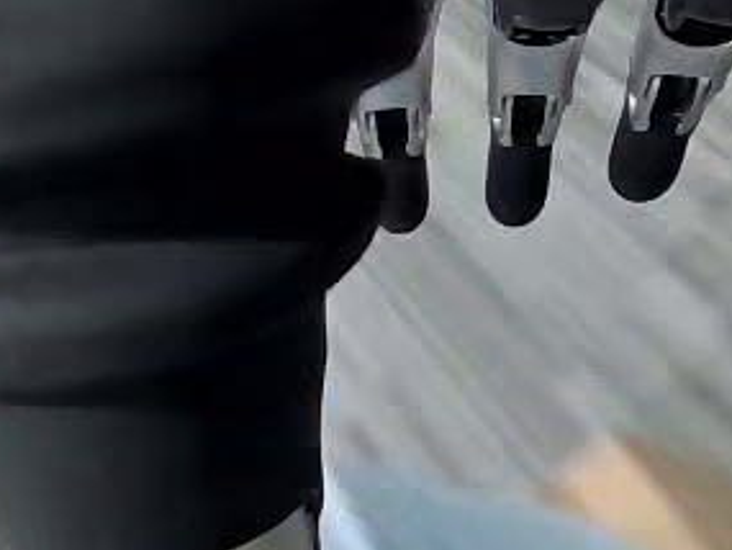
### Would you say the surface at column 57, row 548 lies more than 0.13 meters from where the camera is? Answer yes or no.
no

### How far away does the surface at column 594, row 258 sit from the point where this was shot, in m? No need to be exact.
0.71 meters

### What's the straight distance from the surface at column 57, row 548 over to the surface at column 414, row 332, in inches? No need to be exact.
30 inches

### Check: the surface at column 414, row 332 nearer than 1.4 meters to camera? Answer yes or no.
yes

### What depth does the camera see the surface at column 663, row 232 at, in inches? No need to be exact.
27 inches

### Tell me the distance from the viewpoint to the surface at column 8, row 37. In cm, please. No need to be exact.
5 centimeters

